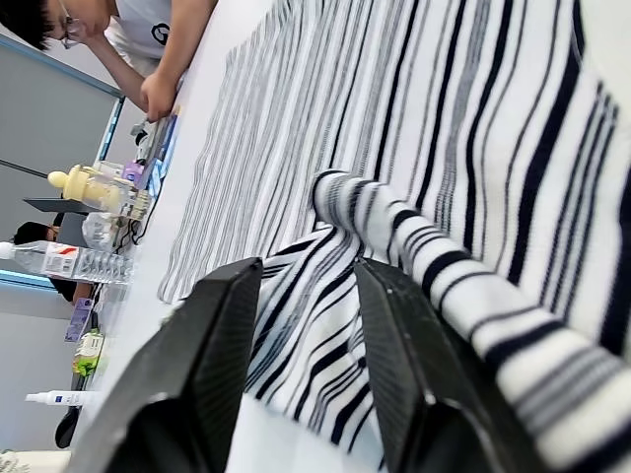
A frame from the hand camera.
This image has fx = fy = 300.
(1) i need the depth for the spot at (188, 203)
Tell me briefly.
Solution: The spot at (188, 203) sits 40.4 centimeters from the camera.
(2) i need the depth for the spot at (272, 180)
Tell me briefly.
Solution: The spot at (272, 180) sits 22.4 centimeters from the camera.
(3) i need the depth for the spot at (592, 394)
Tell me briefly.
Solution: The spot at (592, 394) sits 6.0 centimeters from the camera.
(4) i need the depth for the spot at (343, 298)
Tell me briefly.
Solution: The spot at (343, 298) sits 12.3 centimeters from the camera.
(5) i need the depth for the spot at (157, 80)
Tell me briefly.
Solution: The spot at (157, 80) sits 86.6 centimeters from the camera.
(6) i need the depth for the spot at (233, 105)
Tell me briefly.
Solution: The spot at (233, 105) sits 36.4 centimeters from the camera.
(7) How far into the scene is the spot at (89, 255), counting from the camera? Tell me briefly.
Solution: In this image, the depth of the spot at (89, 255) is roughly 64.2 centimeters.
